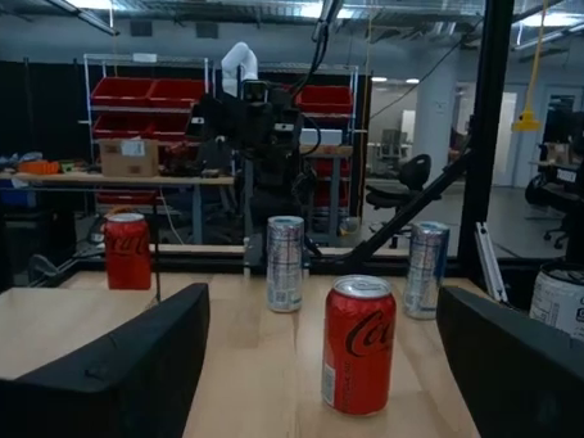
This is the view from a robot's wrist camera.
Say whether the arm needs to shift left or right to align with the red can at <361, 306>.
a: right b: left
a
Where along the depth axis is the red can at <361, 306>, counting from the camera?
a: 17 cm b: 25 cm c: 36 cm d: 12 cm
c
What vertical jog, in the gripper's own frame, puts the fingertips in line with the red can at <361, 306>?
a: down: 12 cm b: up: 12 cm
a
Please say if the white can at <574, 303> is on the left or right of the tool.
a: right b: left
a
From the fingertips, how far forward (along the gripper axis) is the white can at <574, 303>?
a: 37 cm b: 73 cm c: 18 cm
c
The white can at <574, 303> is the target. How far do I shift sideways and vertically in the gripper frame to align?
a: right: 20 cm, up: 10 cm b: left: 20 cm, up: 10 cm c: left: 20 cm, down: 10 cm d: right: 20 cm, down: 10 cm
d
